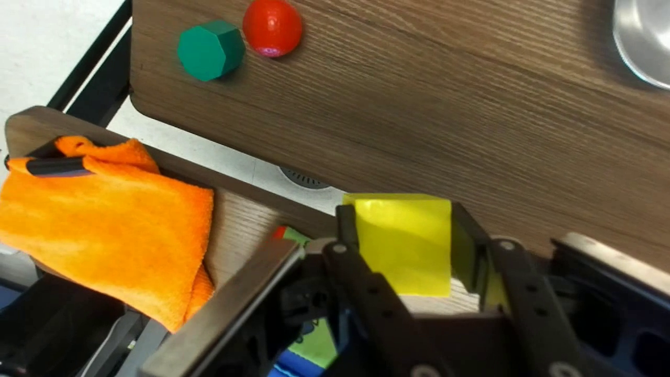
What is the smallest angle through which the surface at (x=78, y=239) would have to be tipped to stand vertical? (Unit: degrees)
87
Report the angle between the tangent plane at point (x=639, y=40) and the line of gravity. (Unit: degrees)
58
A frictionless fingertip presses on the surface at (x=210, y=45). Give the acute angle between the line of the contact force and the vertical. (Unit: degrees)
6
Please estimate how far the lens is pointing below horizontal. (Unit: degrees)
58
